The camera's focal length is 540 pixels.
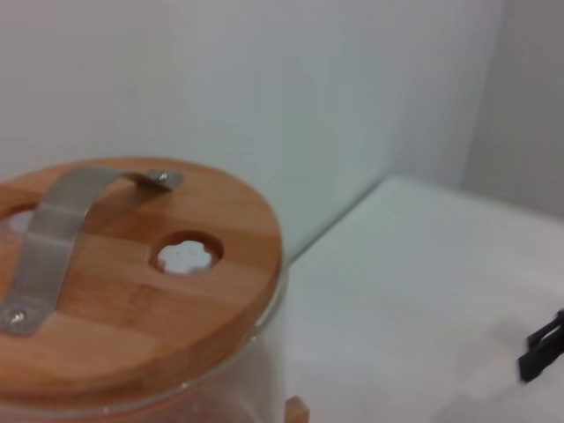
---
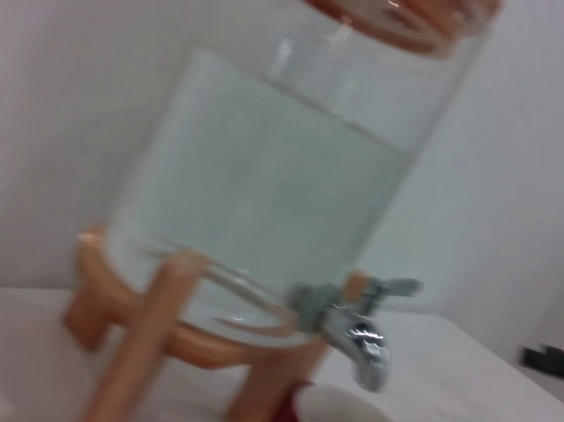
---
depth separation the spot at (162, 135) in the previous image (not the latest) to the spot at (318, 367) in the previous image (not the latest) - 0.124 meters
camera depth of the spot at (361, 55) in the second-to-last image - 0.636 meters
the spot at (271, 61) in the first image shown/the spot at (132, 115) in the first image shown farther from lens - The spot at (271, 61) in the first image shown
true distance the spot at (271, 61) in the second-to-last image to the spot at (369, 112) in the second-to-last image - 0.241 meters
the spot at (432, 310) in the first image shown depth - 0.628 meters
